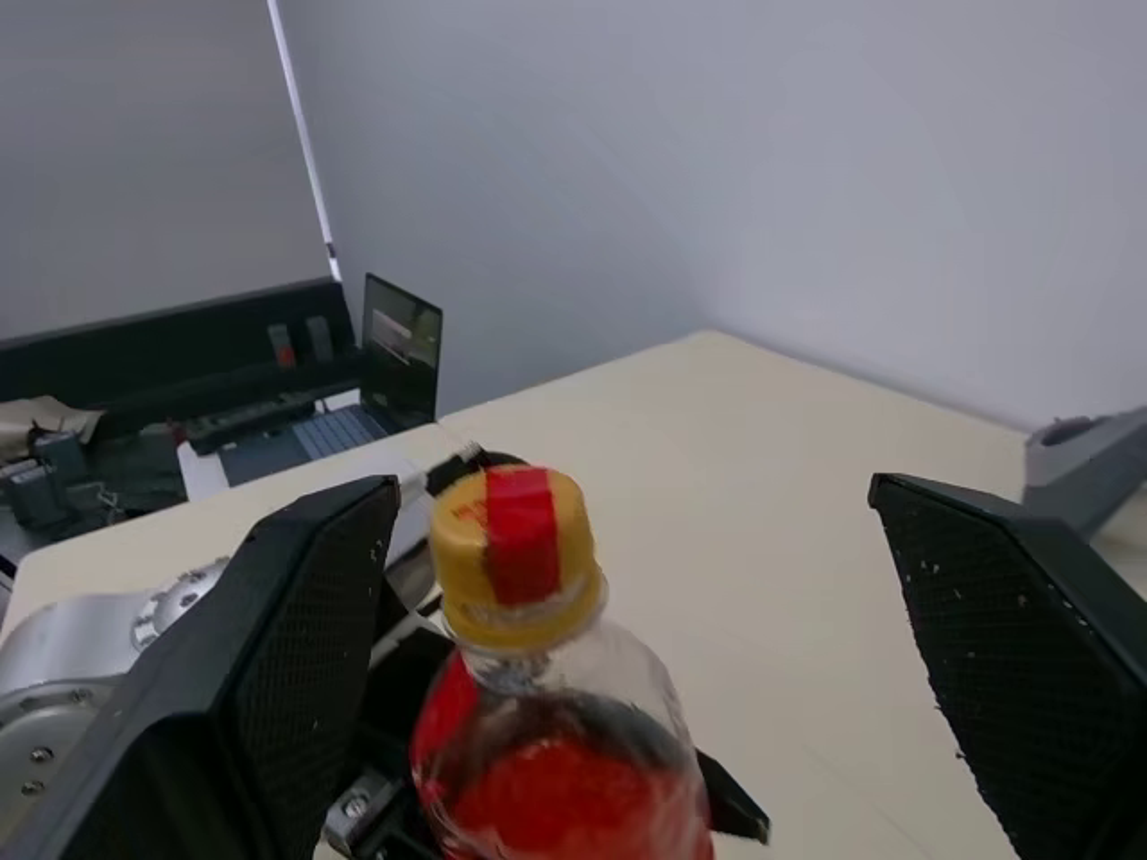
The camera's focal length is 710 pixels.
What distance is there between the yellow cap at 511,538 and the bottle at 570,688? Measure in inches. 1.5 in.
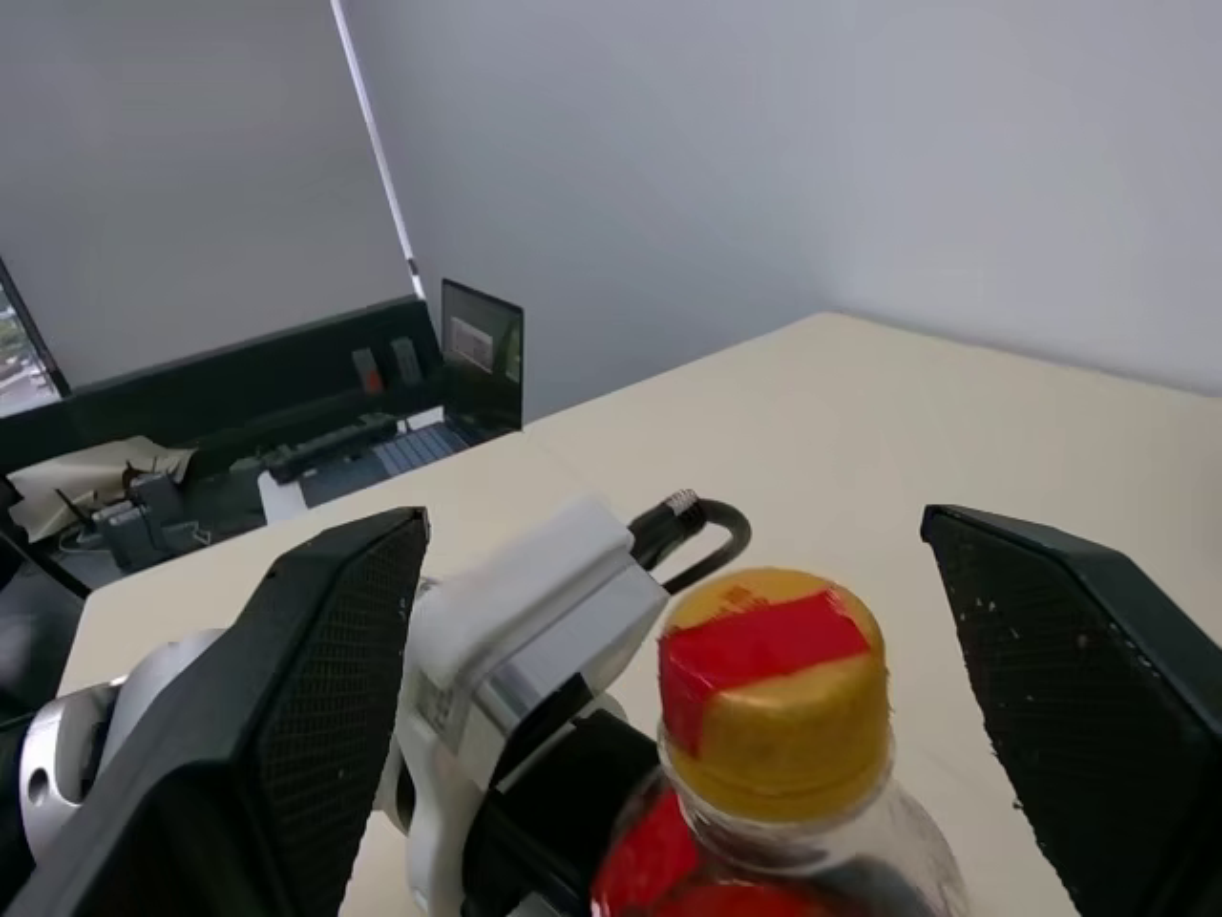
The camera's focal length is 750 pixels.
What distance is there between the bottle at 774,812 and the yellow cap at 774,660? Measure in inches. 0.7 in.
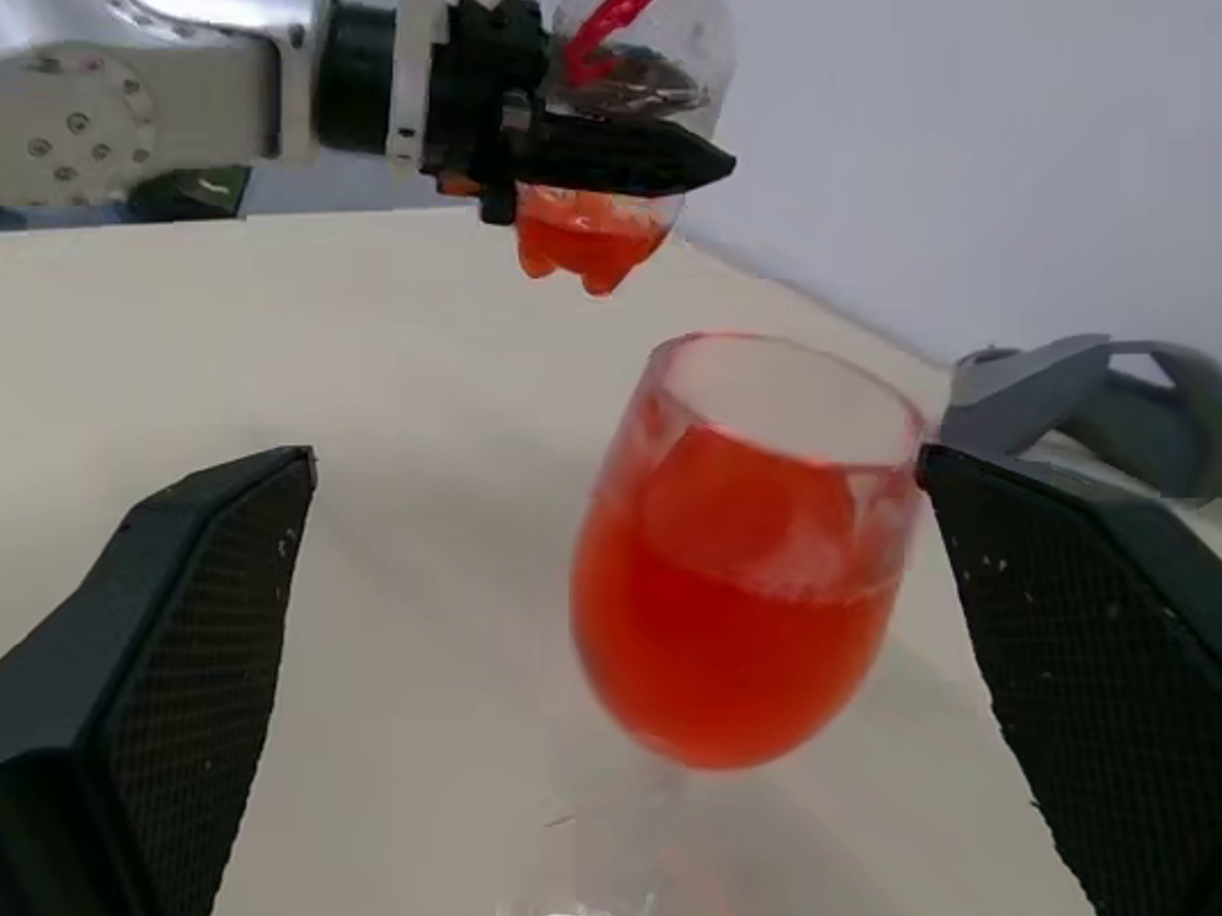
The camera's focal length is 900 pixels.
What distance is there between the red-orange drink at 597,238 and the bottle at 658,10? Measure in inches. 3.0 in.
